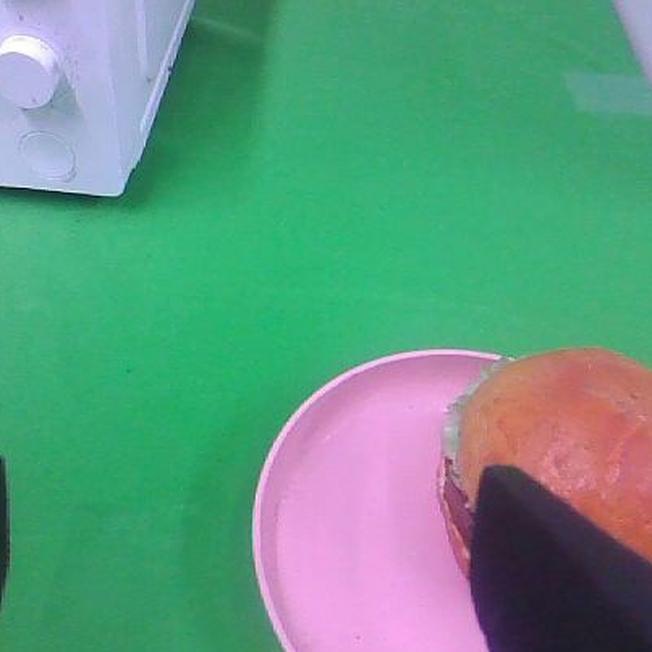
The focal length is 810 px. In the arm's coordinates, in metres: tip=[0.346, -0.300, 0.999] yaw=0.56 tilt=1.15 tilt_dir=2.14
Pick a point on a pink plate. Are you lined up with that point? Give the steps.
Pink plate: pixel (353, 562)
Going straight down, the gripper lands: below the image
Gap right in the image: about 0.048 m
Gap up in the image: about 0.114 m
Image right, in the arm's axes = (cos(yaw), sin(yaw)) = (cos(0.56), sin(0.56)) = (0.847, 0.531)
Image up, in the arm's axes = (-sin(yaw), cos(yaw)) = (-0.531, 0.847)
Move = gap right * image right + gap up * image up = 0.048 * (0.847, 0.531) + 0.114 * (-0.531, 0.847) = (-0.020, 0.122) m
Goal = tip + move = (0.346, -0.300) + (-0.020, 0.122) = (0.326, -0.178) m
Length of the move = sqrt((-0.020)^2 + 0.122^2) = 0.124 m
Lined up (within 0.02 m)? 0.124 >= 0.02, so no
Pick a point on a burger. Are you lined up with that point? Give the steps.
Burger: pixel (588, 458)
Going straight down, the gripper lands: below the image
Gap right in the image: about 0.120 m
Gap up in the image: about 0.099 m
Image right, in the arm's axes = (cos(yaw), sin(yaw)) = (cos(0.56), sin(0.56)) = (0.847, 0.531)
Image up, in the arm's axes = (-sin(yaw), cos(yaw)) = (-0.531, 0.847)
Move = gap right * image right + gap up * image up = 0.120 * (0.847, 0.531) + 0.099 * (-0.531, 0.847) = (0.049, 0.148) m
Goal = tip + move = (0.346, -0.300) + (0.049, 0.148) = (0.395, -0.152) m
Length of the move = sqrt(0.049^2 + 0.148^2) = 0.156 m
Lined up (within 0.02 m)? 0.156 >= 0.02, so no
